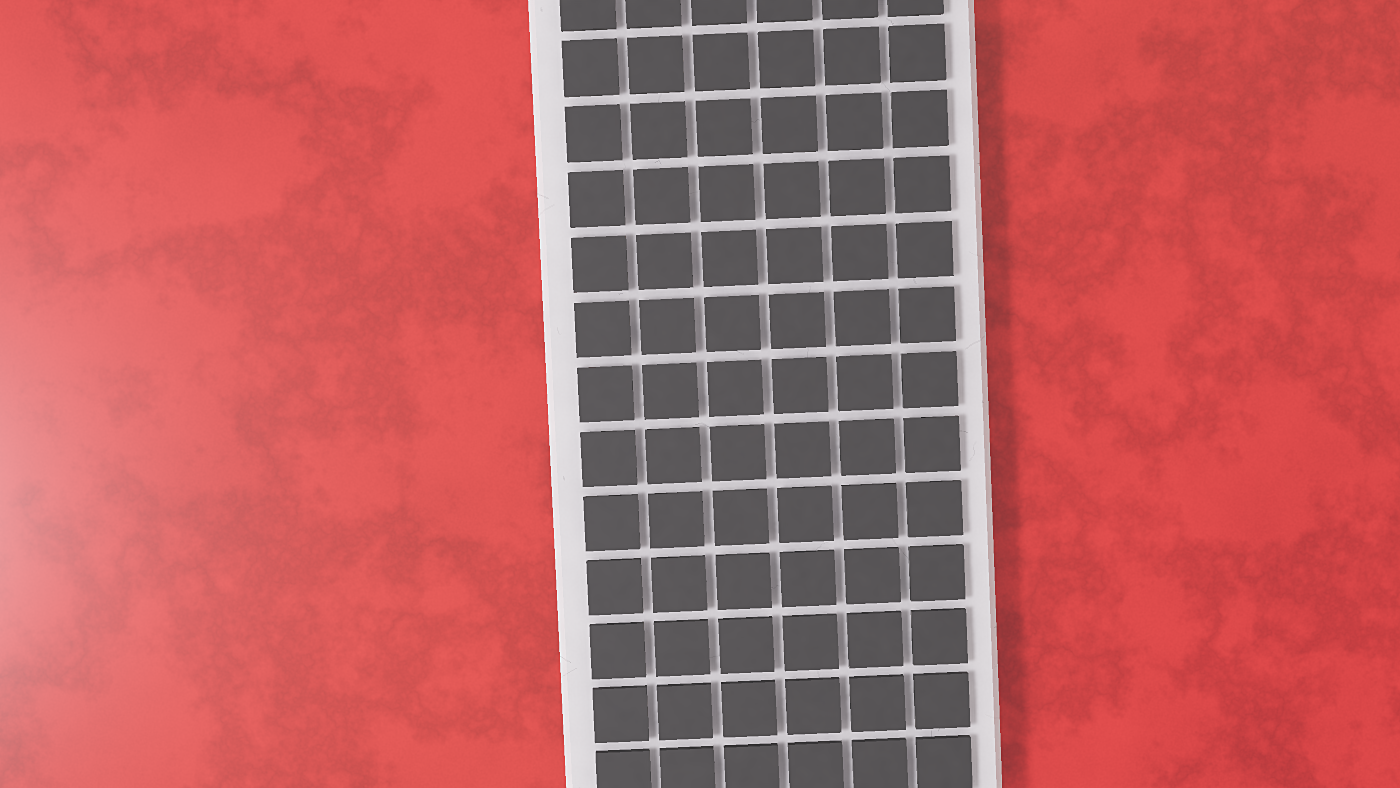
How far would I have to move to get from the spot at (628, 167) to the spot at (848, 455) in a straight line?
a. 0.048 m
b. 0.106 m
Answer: b
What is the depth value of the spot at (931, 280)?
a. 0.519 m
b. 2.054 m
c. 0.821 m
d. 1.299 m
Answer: a
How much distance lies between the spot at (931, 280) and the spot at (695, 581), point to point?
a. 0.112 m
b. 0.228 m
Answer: a
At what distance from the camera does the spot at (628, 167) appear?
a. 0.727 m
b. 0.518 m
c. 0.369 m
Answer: b
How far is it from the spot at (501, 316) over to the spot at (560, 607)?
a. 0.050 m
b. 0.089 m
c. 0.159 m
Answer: b
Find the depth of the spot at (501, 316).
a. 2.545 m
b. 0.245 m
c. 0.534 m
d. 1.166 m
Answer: c
